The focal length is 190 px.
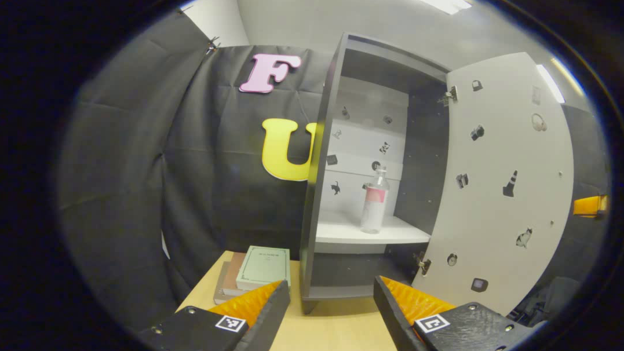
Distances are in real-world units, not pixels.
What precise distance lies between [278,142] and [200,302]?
0.826 metres

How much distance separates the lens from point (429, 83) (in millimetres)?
511

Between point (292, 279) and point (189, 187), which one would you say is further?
point (189, 187)

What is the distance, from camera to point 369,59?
48.8 cm

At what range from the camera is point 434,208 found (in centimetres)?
47.0

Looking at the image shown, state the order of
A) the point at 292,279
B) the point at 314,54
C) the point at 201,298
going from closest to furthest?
the point at 201,298 → the point at 292,279 → the point at 314,54

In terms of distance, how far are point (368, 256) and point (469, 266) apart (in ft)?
1.487

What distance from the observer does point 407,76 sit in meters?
0.531

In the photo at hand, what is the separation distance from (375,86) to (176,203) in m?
1.151

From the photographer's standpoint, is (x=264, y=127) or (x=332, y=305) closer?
(x=332, y=305)

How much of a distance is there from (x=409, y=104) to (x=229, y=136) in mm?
851

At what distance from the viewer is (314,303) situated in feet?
1.447

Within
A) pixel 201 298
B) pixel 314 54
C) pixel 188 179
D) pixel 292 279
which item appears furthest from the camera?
pixel 314 54

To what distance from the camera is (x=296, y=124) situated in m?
0.863

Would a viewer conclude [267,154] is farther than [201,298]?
Yes

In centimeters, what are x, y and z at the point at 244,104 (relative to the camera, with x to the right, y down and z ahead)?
(-35.4, -41.6, 84.7)

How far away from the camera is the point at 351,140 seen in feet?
2.312

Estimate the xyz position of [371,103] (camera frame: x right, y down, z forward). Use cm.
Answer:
(24.4, -35.2, 70.9)

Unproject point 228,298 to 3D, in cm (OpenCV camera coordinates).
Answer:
(-29.3, 44.4, 43.5)

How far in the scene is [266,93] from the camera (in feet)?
2.863

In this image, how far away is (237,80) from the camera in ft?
2.783

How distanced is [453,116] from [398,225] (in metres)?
0.451

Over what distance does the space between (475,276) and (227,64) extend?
1.476 m
